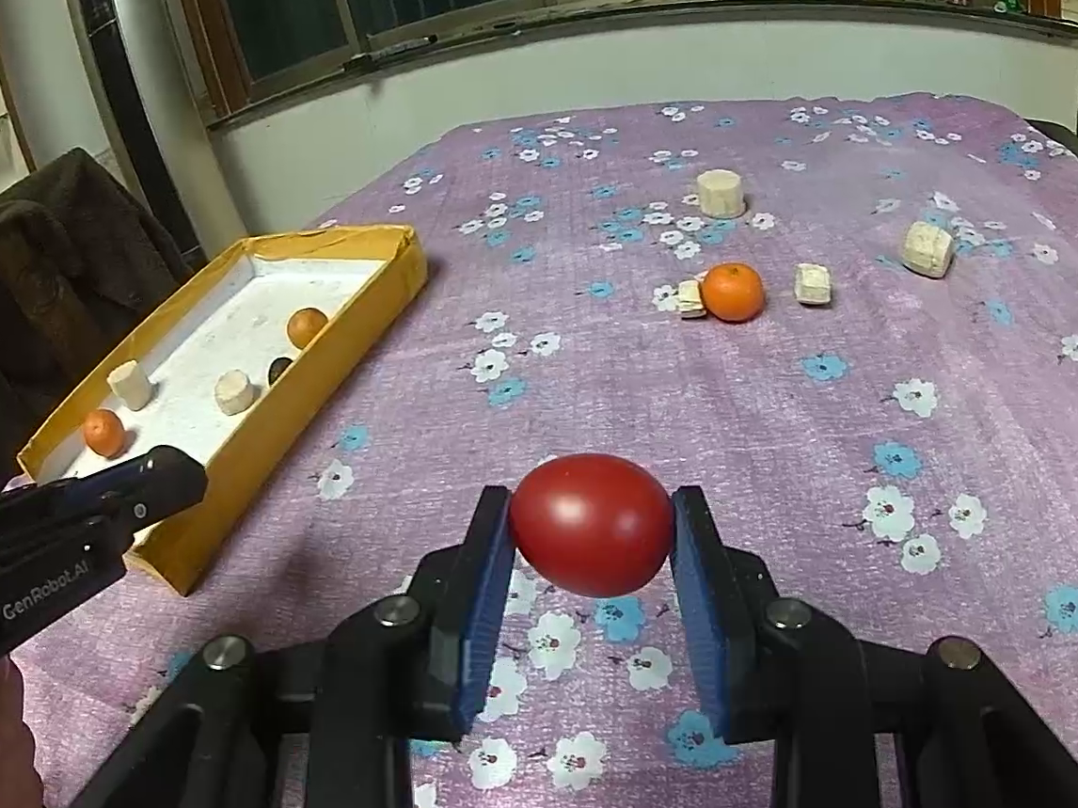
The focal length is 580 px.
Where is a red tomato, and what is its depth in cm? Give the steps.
Location: (590, 525)
Edges: (509, 525), (674, 525)
Apparent size = 674 - 509 = 165 px
Real size ≈ 3.0 cm
Distance = focal length × real size / apparent size = 580 × 3.0 / 165 = 10.5 cm
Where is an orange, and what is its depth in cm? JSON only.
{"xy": [731, 293], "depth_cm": 30.2}
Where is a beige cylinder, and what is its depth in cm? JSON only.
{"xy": [722, 190], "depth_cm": 41.0}
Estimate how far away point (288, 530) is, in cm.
24.9
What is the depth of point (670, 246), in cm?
39.9
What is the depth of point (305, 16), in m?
1.545
